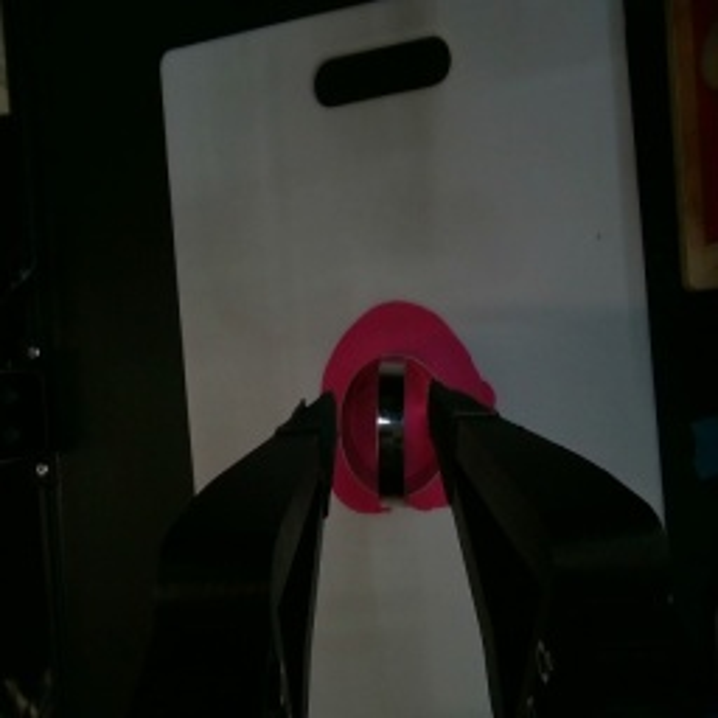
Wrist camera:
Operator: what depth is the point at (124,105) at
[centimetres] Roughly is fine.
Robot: 29 centimetres
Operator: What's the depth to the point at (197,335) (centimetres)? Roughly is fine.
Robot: 28 centimetres
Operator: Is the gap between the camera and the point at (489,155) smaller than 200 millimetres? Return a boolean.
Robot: False
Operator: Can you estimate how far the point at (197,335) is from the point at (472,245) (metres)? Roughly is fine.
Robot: 0.18 metres
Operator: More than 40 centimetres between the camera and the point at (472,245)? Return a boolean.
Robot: False
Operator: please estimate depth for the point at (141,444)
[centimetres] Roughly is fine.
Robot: 29 centimetres
